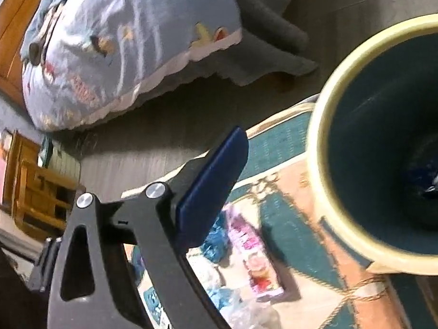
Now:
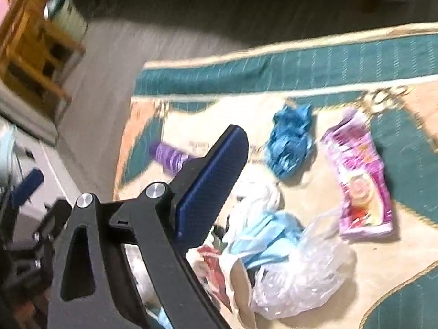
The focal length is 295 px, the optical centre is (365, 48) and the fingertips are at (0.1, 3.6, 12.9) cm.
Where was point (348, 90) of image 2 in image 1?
[240, 186]
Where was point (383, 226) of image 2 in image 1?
[278, 289]
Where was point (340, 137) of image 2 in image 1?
[235, 226]
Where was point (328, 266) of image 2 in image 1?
[250, 323]
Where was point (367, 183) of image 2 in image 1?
[262, 258]
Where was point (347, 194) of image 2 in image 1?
[249, 268]
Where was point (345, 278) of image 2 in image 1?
out of view
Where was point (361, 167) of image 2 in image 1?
[255, 246]
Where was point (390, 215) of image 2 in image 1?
[281, 280]
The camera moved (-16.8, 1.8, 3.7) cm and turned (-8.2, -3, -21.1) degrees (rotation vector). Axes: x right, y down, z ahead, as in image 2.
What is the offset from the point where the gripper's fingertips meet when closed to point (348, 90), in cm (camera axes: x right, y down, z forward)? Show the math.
In image 1: (240, 186)
Lens distortion: too large to triangulate
Depth by eye ≈ 31.2 cm
Right of the camera = (x - centre x) · depth / focal length = (348 - 365) · 31.2 / 295 = -1.8 cm
Down from the camera = (y - centre y) · depth / focal length = (90 - 48) · 31.2 / 295 = 4.4 cm
From the fingertips = (right, down, depth) - fingertips = (-1.8, 4.4, 31.2) - (0.1, 3.6, 12.9) = (-1.9, 0.8, 18.3) cm
Is that point where the fingertips would close? no
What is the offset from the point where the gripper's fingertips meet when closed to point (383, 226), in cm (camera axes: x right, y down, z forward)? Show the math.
In image 1: (278, 289)
Lens distortion: too large to triangulate
Depth by eye ≈ 21.4 cm
Right of the camera ≈ 1.5 cm
Down from the camera ≈ 14.9 cm
From the fingertips = (right, down, depth) - fingertips = (1.5, 14.9, 21.4) - (0.1, 3.6, 12.9) = (1.4, 11.3, 8.5) cm
Is that point where the fingertips would close? no
